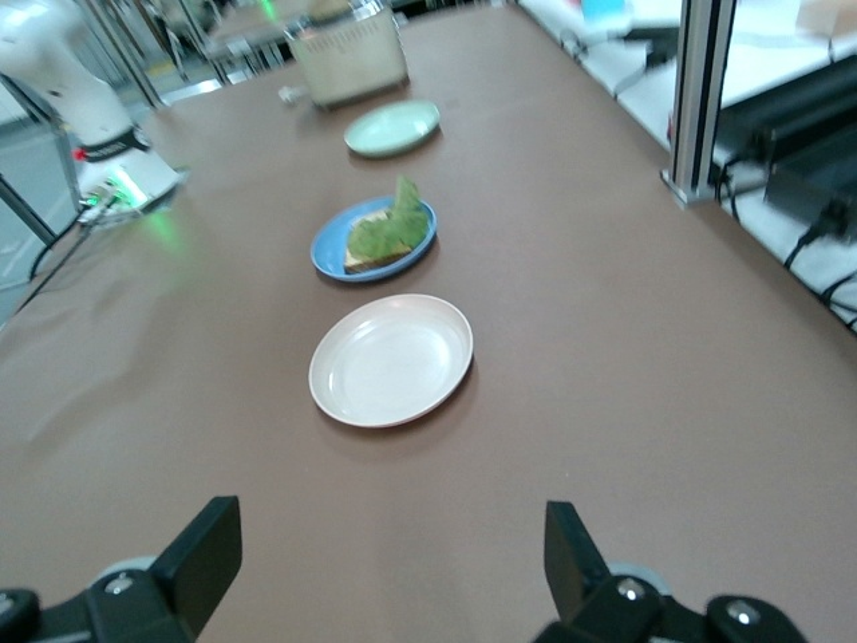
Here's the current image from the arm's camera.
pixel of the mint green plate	column 394, row 130
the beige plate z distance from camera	24.4 inches
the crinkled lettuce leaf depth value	30.3 inches
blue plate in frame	yes
